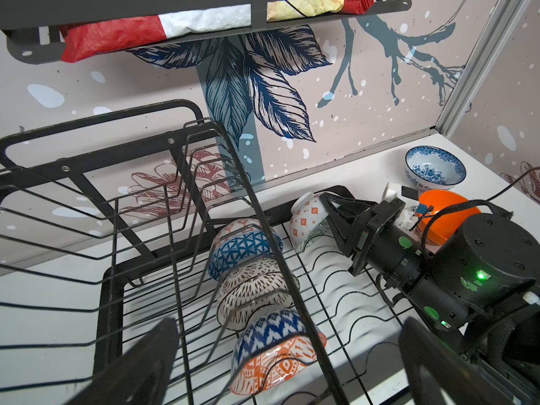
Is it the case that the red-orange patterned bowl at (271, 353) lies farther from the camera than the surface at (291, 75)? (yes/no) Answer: no
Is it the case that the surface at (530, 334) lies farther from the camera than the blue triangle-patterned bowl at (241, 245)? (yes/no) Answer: no
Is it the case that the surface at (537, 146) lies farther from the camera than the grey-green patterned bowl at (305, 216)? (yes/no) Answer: yes
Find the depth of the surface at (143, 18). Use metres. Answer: 0.184m
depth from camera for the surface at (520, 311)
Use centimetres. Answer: 16.8cm
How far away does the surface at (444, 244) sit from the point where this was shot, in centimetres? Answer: 20.5cm
